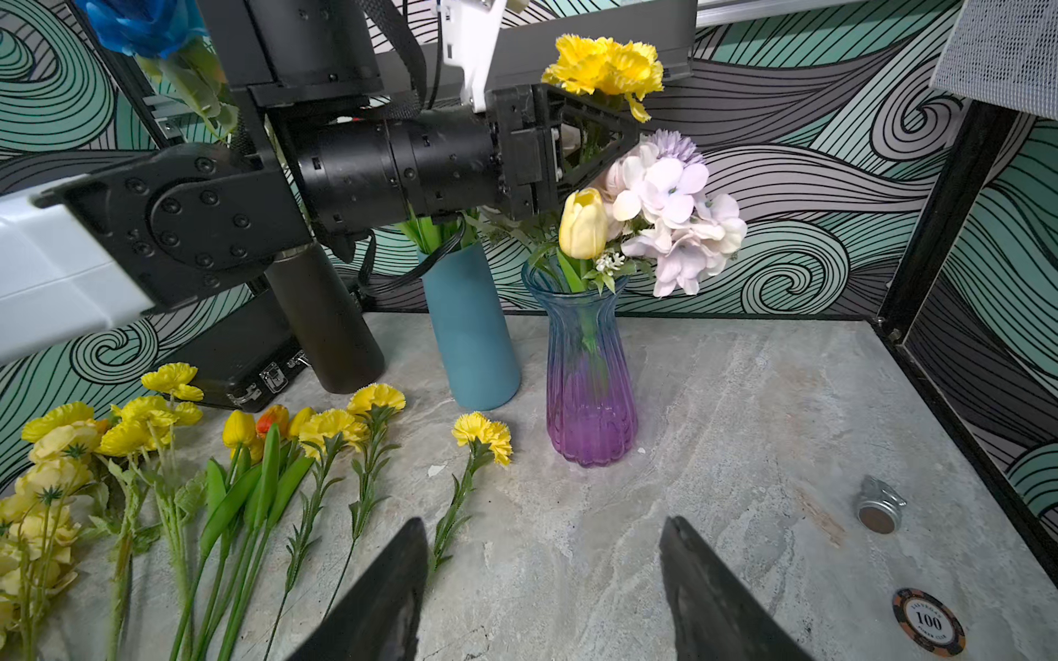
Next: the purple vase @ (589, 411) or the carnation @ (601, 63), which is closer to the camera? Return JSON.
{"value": "carnation"}
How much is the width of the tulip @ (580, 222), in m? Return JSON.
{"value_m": 0.033}
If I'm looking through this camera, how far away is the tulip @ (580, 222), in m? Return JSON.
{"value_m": 0.243}
